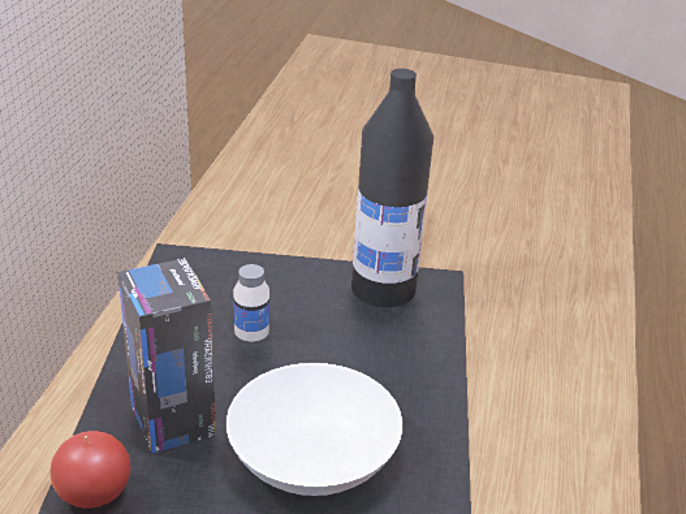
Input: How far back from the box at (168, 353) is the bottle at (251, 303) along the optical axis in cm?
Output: Approx. 19.5 centimetres.
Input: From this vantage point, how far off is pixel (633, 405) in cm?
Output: Approx. 113.3 centimetres.
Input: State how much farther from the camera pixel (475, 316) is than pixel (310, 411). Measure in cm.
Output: Approx. 18.4 centimetres.
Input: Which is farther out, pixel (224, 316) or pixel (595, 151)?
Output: Pixel (595, 151).
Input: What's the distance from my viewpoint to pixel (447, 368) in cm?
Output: Approx. 117.0 centimetres.
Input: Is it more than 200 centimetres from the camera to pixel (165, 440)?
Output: No.
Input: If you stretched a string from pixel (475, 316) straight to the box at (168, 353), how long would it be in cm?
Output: Approx. 45.8 centimetres.
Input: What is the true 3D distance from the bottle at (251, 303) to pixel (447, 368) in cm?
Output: Approx. 25.1 centimetres.
